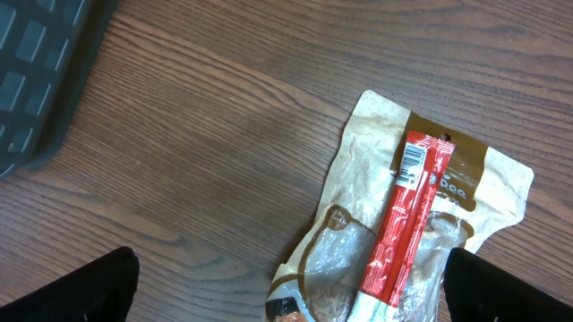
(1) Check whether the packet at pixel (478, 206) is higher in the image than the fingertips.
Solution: Yes.
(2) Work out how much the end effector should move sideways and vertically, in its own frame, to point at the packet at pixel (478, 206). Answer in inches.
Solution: You'd move 5.8 in right and 2.2 in down.
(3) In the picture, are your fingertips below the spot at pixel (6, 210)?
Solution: Yes.
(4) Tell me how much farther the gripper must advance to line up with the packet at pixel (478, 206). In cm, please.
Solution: 11.6 cm in the pointing direction.
